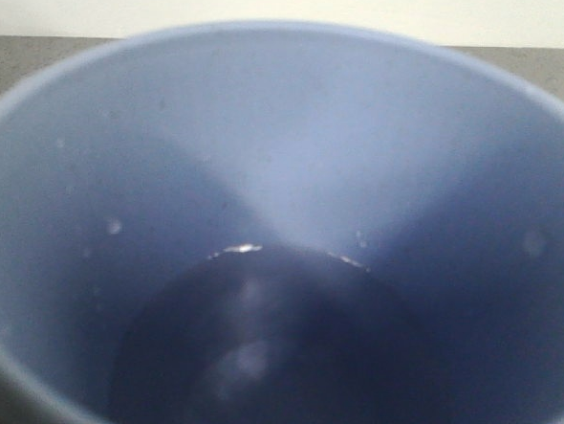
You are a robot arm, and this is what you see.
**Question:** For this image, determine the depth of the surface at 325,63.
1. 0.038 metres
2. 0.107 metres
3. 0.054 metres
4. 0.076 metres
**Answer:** 4

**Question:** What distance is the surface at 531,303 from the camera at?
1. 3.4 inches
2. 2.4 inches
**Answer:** 2

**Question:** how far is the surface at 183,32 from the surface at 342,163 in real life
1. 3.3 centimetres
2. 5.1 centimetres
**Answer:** 1

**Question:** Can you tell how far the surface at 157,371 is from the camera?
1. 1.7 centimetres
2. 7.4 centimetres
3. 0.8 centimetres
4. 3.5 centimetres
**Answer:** 2

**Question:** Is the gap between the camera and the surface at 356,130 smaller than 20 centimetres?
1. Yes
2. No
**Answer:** 1

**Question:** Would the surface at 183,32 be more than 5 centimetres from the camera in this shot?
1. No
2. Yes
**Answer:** 2

